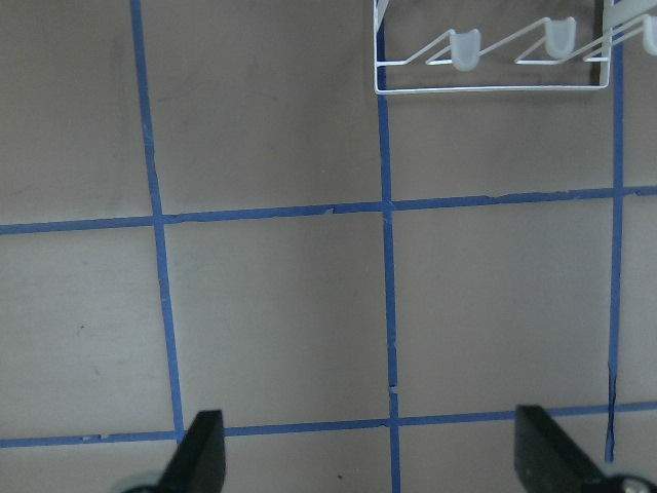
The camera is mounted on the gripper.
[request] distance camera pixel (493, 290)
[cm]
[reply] 50.7cm.
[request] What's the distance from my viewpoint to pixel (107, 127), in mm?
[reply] 484mm.
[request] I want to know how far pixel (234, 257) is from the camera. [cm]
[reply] 50.2cm.
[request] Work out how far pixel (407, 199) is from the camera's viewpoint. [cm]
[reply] 49.3cm.
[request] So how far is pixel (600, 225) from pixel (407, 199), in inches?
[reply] 8.0in.
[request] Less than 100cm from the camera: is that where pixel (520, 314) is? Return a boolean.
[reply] True
